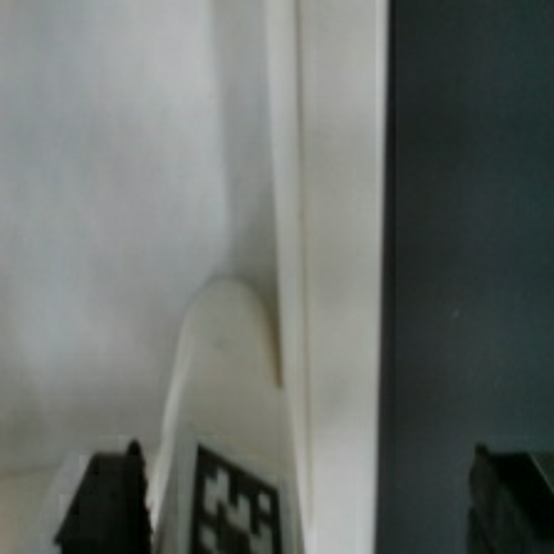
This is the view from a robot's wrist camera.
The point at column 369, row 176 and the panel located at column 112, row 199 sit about 3.1 inches from each other.
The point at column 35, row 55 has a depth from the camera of 4.4 inches.
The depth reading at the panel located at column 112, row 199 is 4.9 inches.
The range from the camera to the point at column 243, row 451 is 3.4 inches.
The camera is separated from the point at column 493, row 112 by 5.1 inches.
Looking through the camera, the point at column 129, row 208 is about 4.9 inches away.
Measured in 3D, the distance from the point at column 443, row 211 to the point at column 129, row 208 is 4.2 inches.
